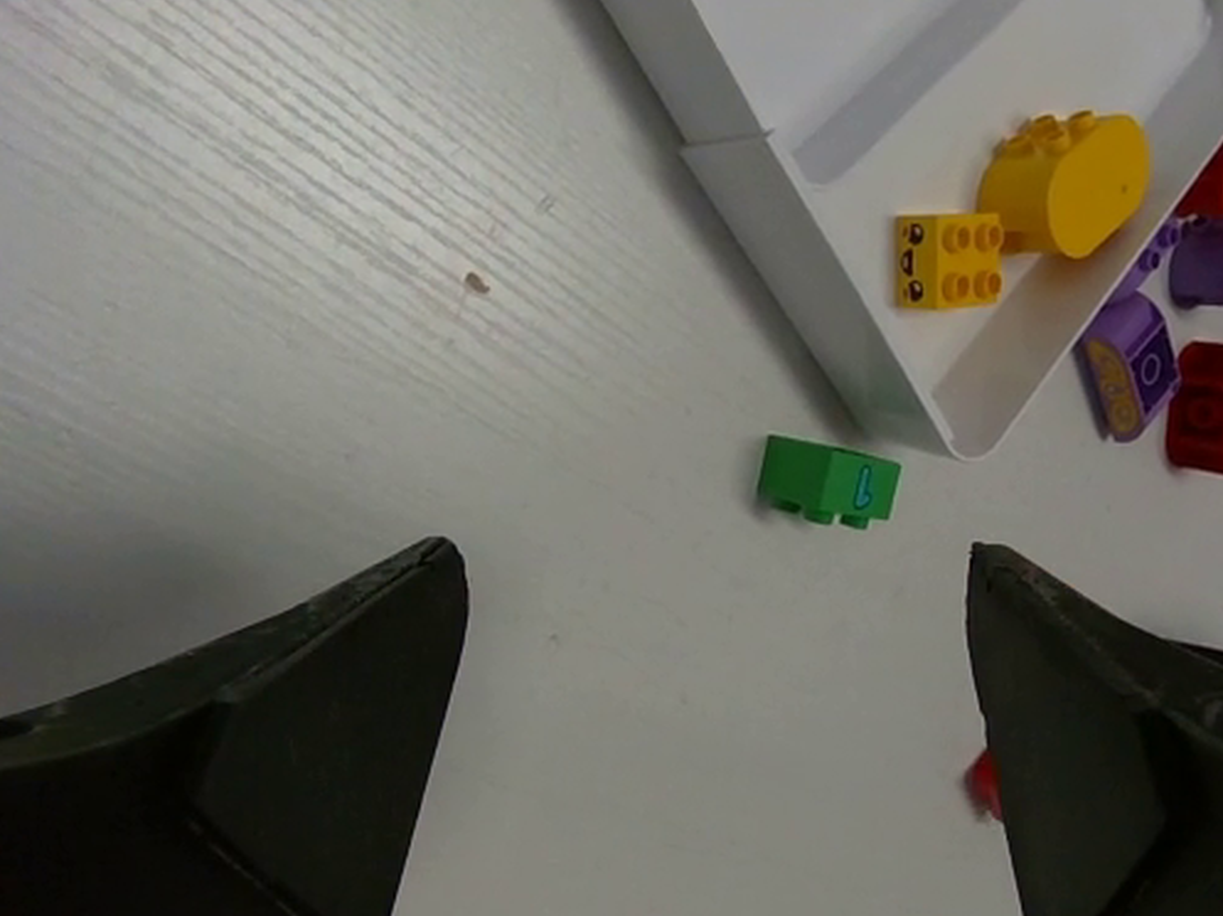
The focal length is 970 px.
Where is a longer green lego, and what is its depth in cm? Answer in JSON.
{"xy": [828, 483], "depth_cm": 29.6}
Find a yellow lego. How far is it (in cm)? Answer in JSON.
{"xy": [1064, 185], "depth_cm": 33.5}
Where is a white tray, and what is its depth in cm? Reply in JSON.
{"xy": [845, 20], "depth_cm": 30.3}
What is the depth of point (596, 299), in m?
0.272
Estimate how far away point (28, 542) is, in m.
0.201
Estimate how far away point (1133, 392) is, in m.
0.406
